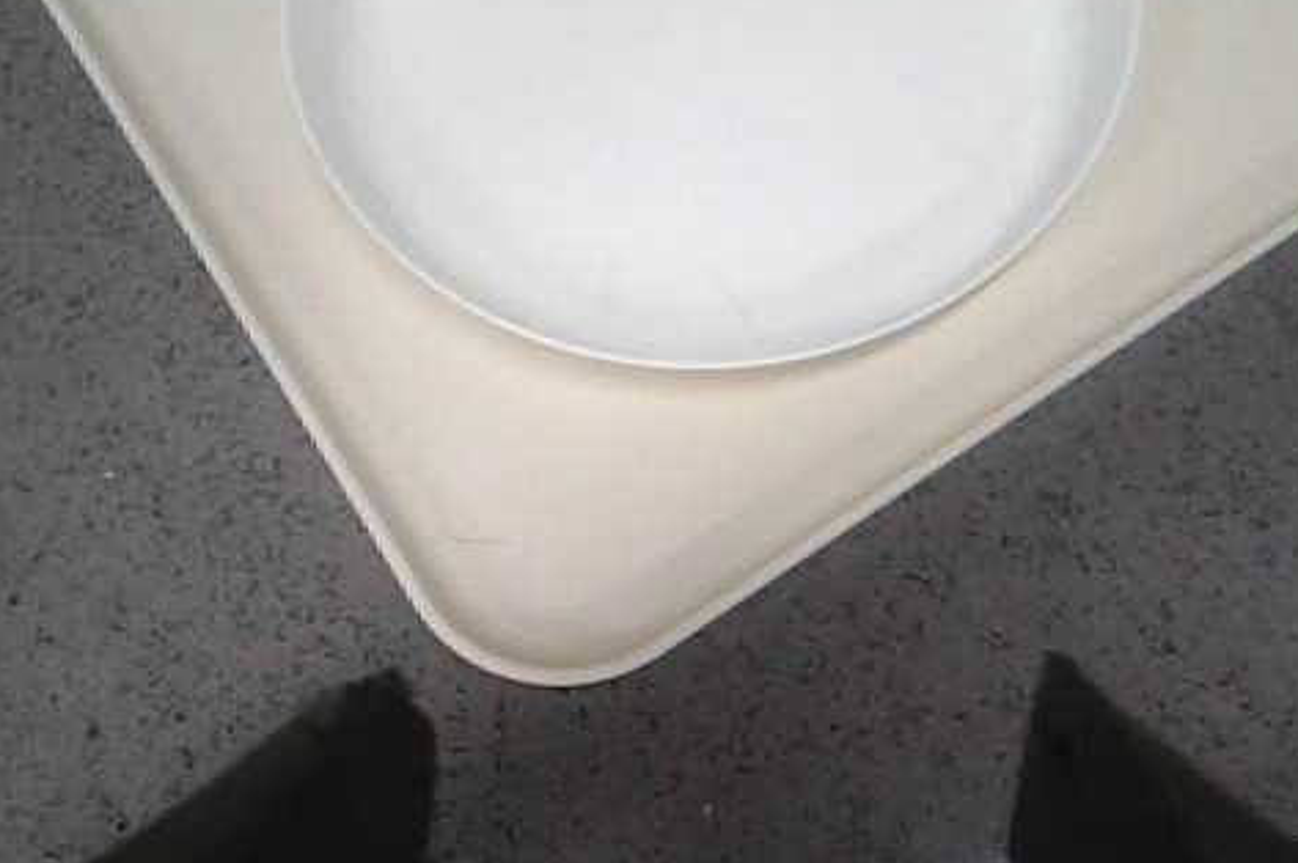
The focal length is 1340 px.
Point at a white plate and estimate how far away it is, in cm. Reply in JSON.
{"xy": [675, 122], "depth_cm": 30.6}
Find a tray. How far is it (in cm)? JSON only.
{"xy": [570, 509], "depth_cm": 27.8}
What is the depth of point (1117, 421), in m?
0.28
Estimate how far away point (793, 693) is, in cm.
26.5
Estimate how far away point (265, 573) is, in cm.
27.7
